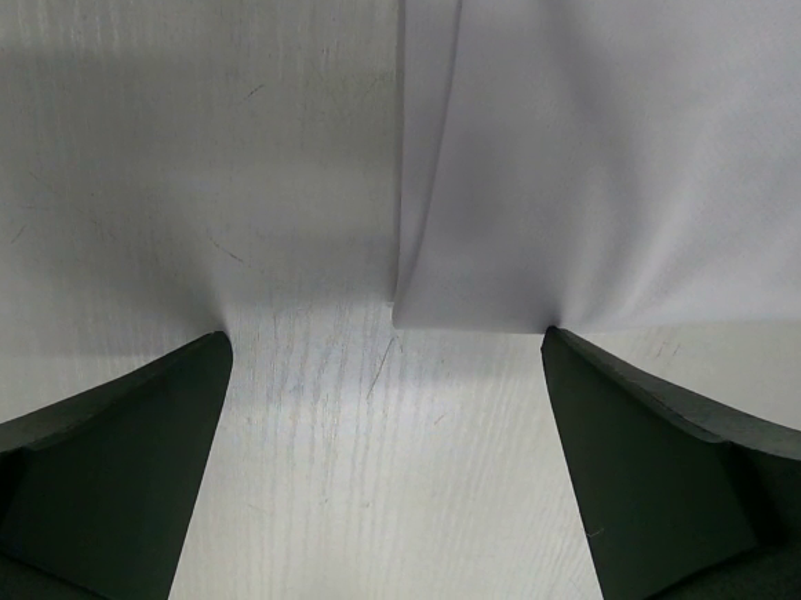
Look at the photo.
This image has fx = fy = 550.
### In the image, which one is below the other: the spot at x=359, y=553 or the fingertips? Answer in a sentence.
The spot at x=359, y=553 appears below the fingertips in the image.

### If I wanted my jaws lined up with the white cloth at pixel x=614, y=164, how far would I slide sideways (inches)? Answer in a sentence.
The side offset from the fingertips to the white cloth at pixel x=614, y=164 works out to 2.2 in to the right.

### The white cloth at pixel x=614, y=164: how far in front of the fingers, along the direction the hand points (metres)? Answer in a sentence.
The axial distance from the jaws to the white cloth at pixel x=614, y=164 is 0.018 m.

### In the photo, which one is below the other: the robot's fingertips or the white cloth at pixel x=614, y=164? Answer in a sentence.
The robot's fingertips appear below the white cloth at pixel x=614, y=164 in the photo.

